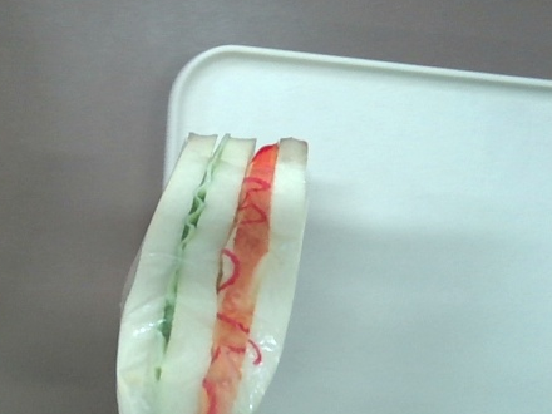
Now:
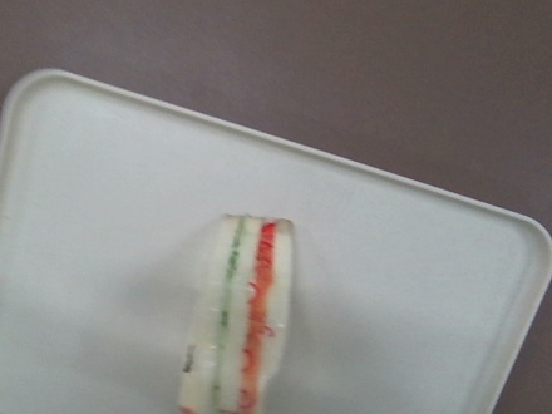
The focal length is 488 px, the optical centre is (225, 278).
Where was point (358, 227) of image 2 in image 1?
out of view
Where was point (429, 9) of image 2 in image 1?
out of view
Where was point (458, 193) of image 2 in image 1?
out of view
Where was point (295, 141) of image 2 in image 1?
[499, 72]
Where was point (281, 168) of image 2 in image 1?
[485, 108]
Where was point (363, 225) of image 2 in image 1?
out of view
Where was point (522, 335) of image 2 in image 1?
out of view
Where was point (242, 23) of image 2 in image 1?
out of view
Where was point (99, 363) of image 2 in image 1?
[295, 359]
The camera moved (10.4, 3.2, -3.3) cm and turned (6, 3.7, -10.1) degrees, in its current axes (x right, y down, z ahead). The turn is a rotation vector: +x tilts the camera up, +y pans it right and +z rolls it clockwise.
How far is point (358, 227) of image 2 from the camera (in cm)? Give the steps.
Match in image 1: out of view, so can't triangulate
Estimated depth: about 32.9 cm
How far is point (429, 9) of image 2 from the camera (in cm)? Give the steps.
Match in image 1: out of view, so can't triangulate
Estimated depth: about 30.4 cm
